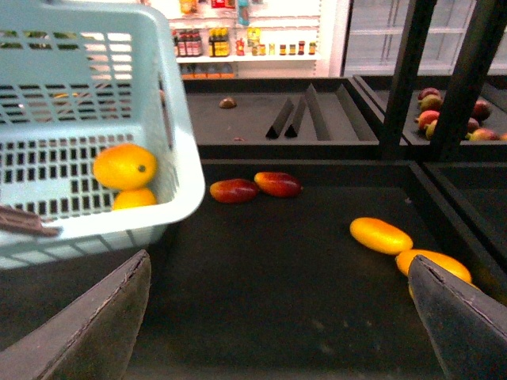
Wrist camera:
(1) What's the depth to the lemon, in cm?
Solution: roughly 41.4 cm
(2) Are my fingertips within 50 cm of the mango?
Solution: yes
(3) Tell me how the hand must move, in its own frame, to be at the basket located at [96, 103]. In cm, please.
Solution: left by 23.4 cm; down by 4.2 cm; forward by 37.5 cm
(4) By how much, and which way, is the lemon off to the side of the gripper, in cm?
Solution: left by 16.7 cm
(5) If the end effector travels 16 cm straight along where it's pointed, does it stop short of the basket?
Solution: yes
